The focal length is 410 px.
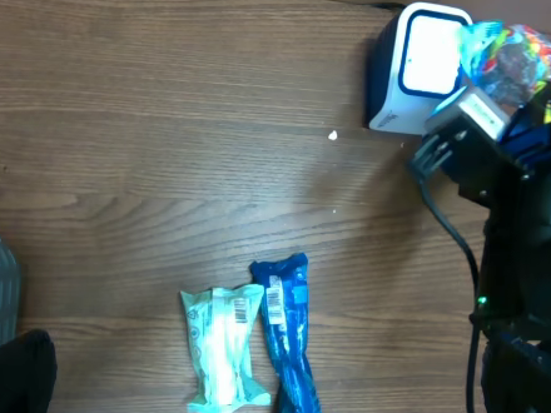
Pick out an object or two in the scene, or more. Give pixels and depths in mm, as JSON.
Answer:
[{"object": "scanner", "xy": [418, 51], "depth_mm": 434}]

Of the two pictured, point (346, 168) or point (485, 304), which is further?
point (346, 168)

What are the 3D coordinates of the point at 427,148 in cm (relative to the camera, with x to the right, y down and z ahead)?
(11.5, -4.4, 31.1)

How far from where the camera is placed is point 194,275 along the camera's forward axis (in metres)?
0.43

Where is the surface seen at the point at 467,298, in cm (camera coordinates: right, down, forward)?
(23.6, 11.3, 50.2)

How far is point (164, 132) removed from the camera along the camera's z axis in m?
0.44

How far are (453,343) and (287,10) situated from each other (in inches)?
17.63

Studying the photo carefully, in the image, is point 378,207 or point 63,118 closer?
point 63,118

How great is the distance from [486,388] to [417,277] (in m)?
0.42

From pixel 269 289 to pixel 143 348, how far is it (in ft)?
0.47

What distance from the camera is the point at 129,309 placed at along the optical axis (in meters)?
0.41

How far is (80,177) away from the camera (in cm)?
41.5

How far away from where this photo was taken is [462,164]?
1.015 feet

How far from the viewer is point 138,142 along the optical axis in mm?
433

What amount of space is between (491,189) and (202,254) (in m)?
0.28

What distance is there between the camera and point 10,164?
40.1 centimetres

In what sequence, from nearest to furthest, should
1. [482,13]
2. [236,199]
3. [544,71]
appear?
[544,71] → [236,199] → [482,13]

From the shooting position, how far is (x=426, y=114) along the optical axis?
0.45 meters
